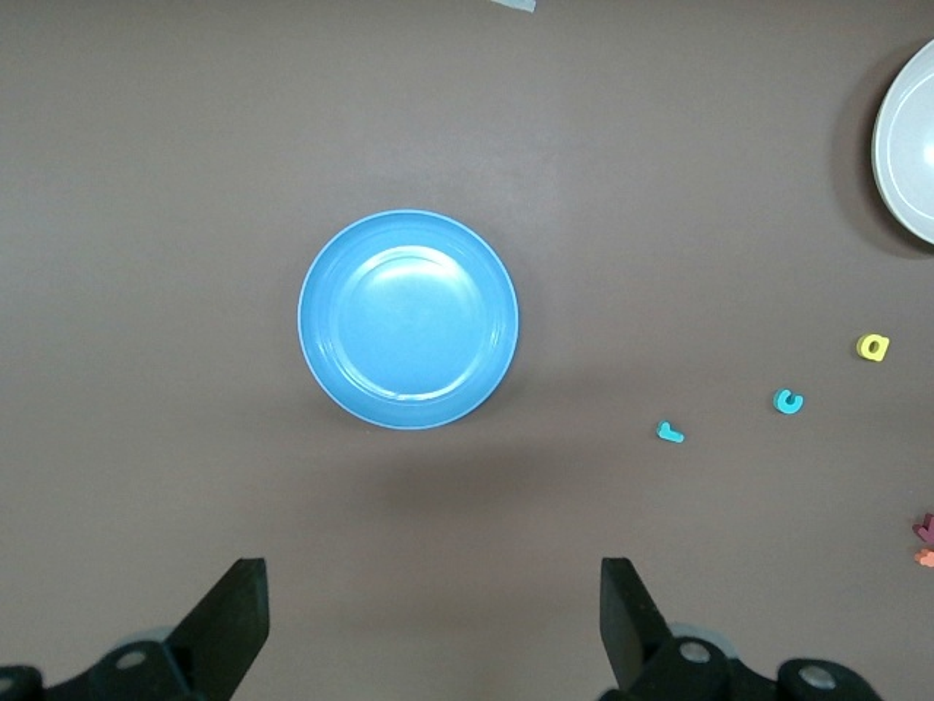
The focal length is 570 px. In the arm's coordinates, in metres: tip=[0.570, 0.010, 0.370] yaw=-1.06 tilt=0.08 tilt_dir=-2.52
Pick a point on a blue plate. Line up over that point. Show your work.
Blue plate: at (406, 300)
Going straight down, the gripper lands at: (457, 357)
Error right in the picture ≈ -0.045 m
Error up in the picture ≈ 0.054 m
Picture right, in the arm's axes = (cos(yaw), sin(yaw)) = (cos(-1.06), sin(-1.06)) = (0.489, -0.872)
Picture up, in the arm's axes = (-sin(yaw), cos(yaw)) = (0.872, 0.489)
Move = error right * picture right + error up * picture up = -0.045 * (0.489, -0.872) + 0.054 * (0.872, 0.489) = (0.025, 0.066) m
Target = tip + move = (0.570, 0.010) + (0.025, 0.066) = (0.595, 0.076) m
Length of the move = sqrt(0.025^2 + 0.066^2) = 0.071 m
Lined up to begin with (within 0.02 m)? 0.071 >= 0.02, so no
